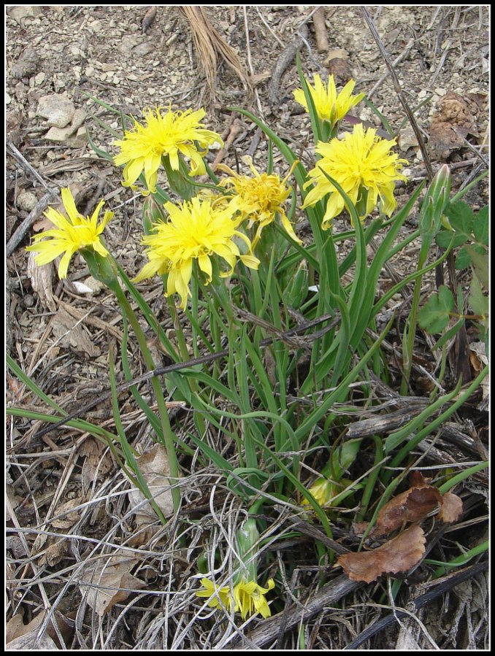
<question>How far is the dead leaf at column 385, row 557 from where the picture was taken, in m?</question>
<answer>Close to 0.331 m.</answer>
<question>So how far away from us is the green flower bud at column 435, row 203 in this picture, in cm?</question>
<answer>Estimated at 32.2 cm.</answer>
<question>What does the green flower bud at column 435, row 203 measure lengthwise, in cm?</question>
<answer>Best guess, 3.0 cm.</answer>
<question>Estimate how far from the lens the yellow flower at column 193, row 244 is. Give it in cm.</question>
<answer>That's 30.8 cm.</answer>
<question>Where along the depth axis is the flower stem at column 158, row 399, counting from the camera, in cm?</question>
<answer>Approximately 33.8 cm.</answer>
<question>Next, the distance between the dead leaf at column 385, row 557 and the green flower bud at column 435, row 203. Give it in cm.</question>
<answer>Just about 13.7 cm.</answer>
